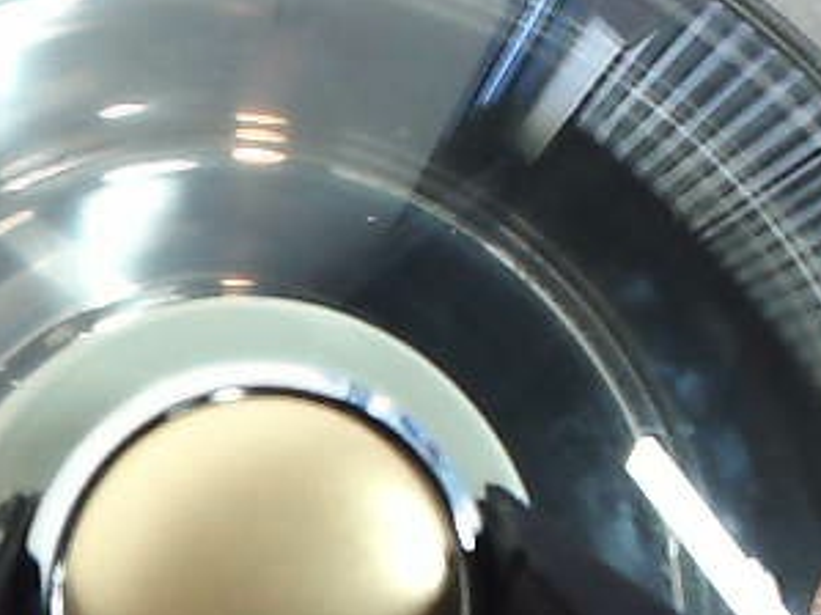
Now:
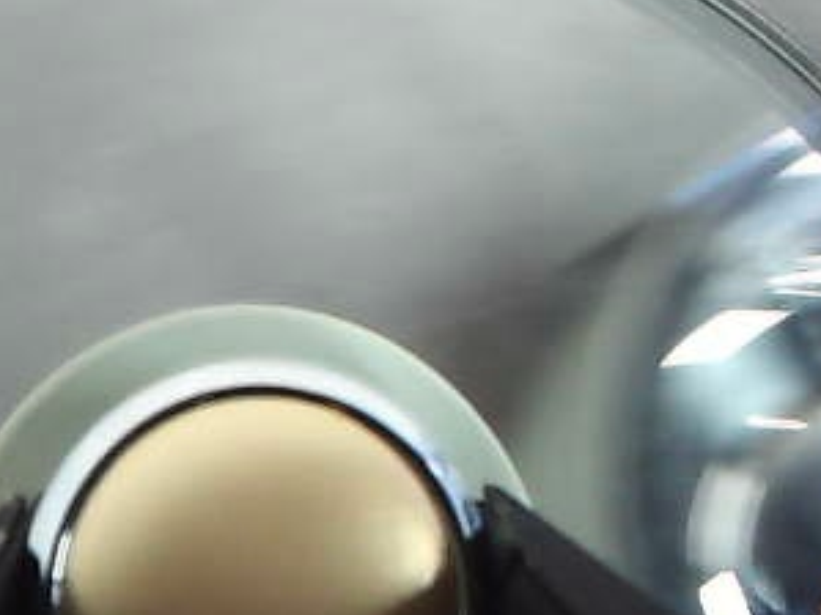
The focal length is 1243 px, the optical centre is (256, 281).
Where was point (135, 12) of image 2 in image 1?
out of view
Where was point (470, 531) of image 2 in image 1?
on the gripper
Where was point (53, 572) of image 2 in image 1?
moved
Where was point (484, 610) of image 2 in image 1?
on the gripper
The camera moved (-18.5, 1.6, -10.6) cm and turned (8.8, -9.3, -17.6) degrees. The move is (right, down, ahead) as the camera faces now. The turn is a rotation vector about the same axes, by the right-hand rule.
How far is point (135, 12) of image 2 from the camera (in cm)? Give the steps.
Same point in image 1: out of view, so can't triangulate
Depth ≈ 48.7 cm
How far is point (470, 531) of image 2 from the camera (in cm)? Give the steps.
Same point in image 1: it moves with the camera, so can't triangulate
Depth ≈ 11.5 cm
